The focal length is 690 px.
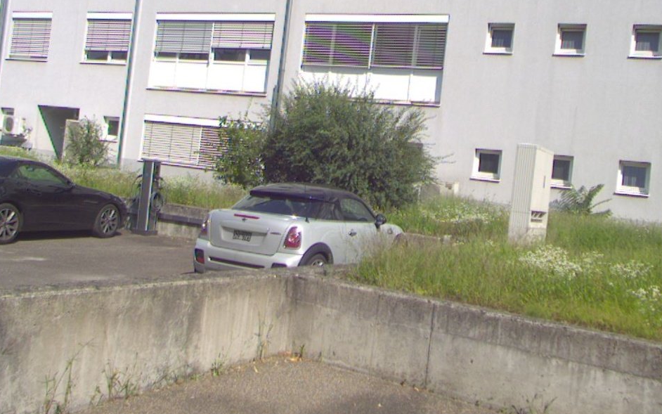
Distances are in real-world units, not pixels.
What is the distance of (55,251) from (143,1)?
43.5 feet

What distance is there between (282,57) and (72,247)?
9988mm

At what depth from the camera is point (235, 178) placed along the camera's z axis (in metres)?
17.4

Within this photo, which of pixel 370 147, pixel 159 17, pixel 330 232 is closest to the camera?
pixel 330 232

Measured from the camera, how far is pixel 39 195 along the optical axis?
36.6ft

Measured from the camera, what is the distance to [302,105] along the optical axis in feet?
45.0

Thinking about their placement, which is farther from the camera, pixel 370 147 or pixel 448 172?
pixel 448 172

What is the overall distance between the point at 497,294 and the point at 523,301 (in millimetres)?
222

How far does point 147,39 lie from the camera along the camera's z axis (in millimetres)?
21588

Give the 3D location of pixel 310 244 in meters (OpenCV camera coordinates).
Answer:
(-0.24, 0.41, 8.16)

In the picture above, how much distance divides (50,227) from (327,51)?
12561 millimetres

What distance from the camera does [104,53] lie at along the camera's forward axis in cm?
2403

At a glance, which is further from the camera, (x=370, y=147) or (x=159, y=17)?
(x=159, y=17)

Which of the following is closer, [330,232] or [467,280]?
[467,280]

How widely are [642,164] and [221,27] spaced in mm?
12238

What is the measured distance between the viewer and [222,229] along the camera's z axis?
8504mm

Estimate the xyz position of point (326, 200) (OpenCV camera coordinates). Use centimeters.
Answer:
(-6, -8, 876)

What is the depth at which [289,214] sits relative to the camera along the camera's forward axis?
8.32 metres

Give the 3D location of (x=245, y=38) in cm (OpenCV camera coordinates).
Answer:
(-251, -478, 2020)

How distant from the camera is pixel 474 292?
5782 millimetres

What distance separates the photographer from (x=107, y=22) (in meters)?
22.4

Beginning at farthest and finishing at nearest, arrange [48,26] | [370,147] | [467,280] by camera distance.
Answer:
[48,26] > [370,147] > [467,280]

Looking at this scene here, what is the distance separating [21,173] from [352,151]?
5780 mm
